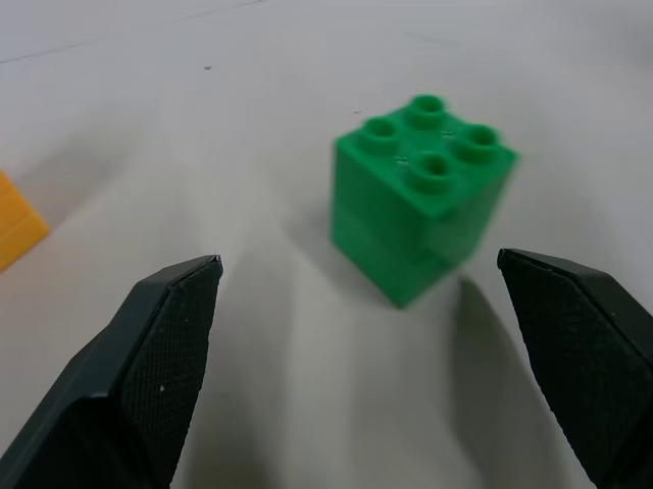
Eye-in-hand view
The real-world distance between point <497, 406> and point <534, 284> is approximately 28 mm.
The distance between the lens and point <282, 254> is 114 mm.
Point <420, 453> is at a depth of 82 mm.
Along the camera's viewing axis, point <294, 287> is 107 mm out.
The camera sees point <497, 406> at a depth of 87 mm.
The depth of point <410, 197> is 83 mm.
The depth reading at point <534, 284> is 85 mm.
